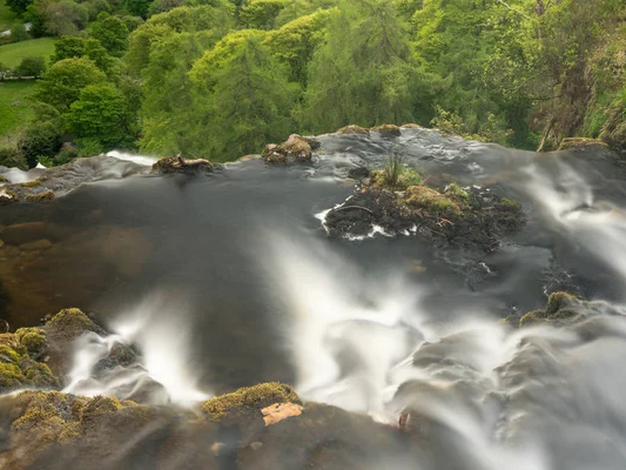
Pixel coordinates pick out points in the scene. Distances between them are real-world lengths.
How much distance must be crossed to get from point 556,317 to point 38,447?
8229 mm

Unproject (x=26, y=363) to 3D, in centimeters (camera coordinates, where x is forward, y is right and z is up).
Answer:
(743, -432, -194)

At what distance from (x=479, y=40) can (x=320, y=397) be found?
2316 centimetres

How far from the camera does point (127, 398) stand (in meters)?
7.19

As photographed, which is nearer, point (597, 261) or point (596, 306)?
point (596, 306)

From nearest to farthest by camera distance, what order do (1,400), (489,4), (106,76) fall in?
(1,400) → (489,4) → (106,76)

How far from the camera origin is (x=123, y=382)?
25.0 ft

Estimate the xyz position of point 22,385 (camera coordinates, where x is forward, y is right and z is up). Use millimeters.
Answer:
(7041, -4145, -2158)

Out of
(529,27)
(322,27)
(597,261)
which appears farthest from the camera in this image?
(322,27)

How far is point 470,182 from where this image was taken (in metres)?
13.6

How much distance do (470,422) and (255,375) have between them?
337cm

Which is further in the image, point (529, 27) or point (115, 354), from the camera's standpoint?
point (529, 27)

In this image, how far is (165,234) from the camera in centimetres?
1196

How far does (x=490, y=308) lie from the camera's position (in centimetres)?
937

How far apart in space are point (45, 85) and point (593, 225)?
43.9 meters

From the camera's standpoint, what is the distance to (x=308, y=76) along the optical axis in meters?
26.7

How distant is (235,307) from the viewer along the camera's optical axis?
953 centimetres

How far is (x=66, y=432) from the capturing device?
6.25 m

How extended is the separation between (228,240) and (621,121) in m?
13.1

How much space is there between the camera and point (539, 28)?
16968 mm

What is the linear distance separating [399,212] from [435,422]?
6250mm

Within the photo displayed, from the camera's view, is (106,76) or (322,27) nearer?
(322,27)

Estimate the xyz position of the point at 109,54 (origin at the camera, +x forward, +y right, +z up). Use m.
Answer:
(54.09, -22.41, 19.90)
